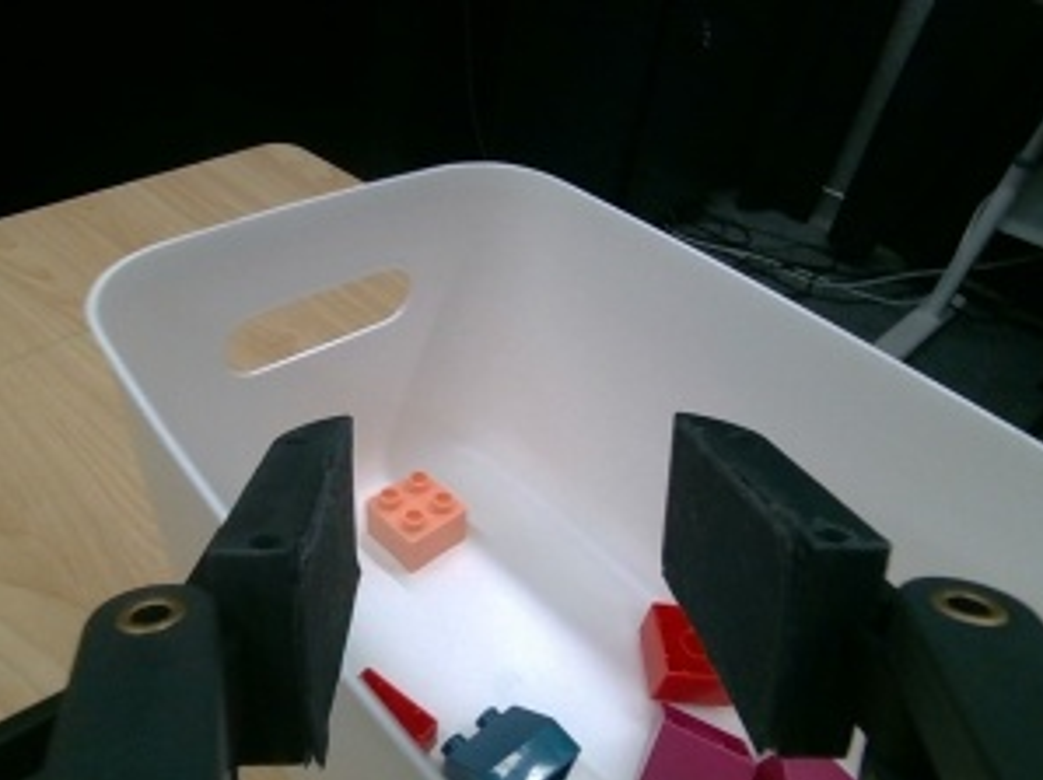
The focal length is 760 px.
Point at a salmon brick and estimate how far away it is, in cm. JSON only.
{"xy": [414, 519], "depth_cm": 31.8}
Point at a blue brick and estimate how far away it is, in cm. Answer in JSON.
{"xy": [512, 764], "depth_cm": 24.2}
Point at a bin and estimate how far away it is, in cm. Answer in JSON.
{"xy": [236, 246], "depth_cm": 24.6}
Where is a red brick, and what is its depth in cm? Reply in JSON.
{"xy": [680, 659], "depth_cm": 27.8}
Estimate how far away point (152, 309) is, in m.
0.23
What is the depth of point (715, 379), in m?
0.27
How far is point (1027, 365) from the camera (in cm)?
162.1
